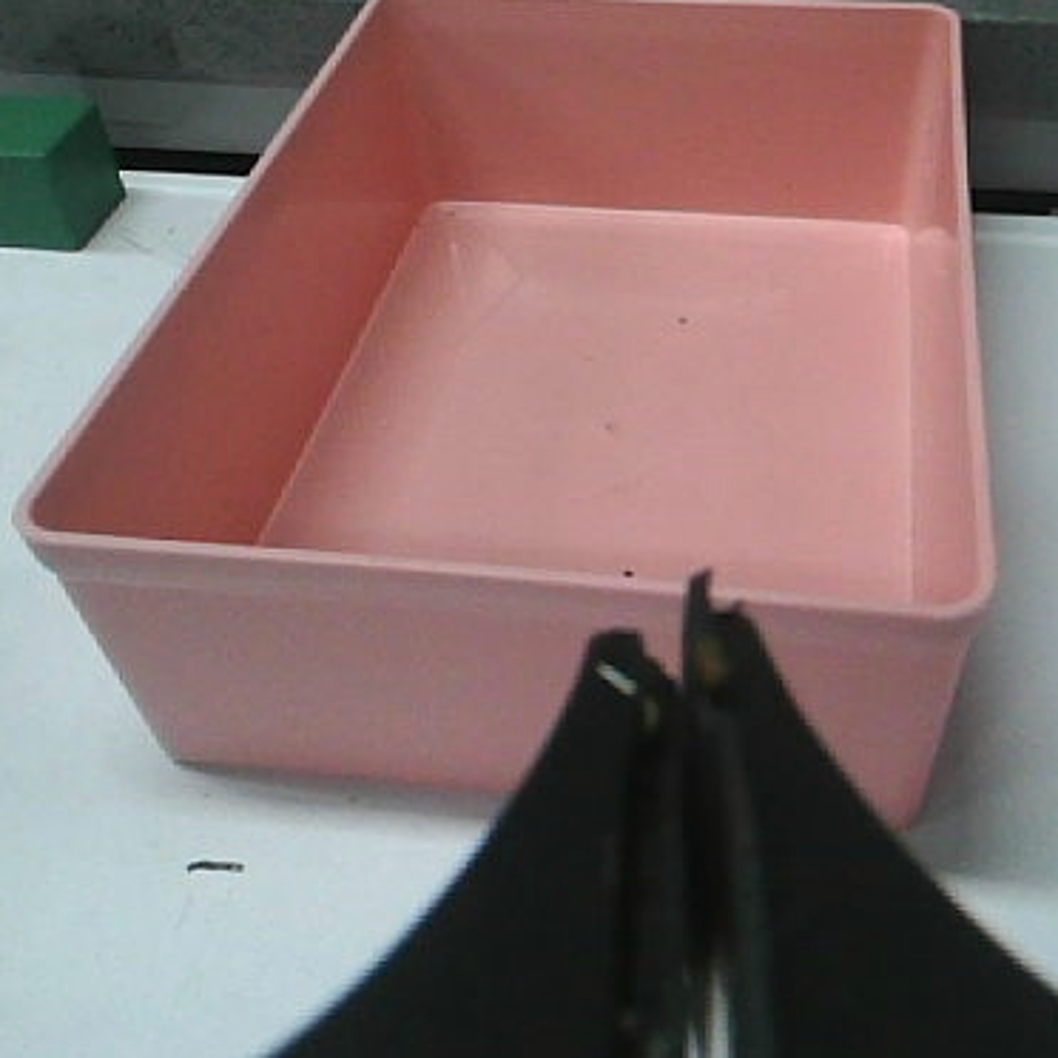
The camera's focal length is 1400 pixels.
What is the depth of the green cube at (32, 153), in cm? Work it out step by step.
Actual size ~ 6.8 cm
Edges: (32, 95), (32, 248)
Size in pixels = 248 - 95 = 153 px
Distance from the camera = focal length * actual size / size in pixels = 1400 * 6.8 / 153 = 62.2 cm
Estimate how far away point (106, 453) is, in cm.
38.5
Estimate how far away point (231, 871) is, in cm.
38.7
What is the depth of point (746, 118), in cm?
58.9
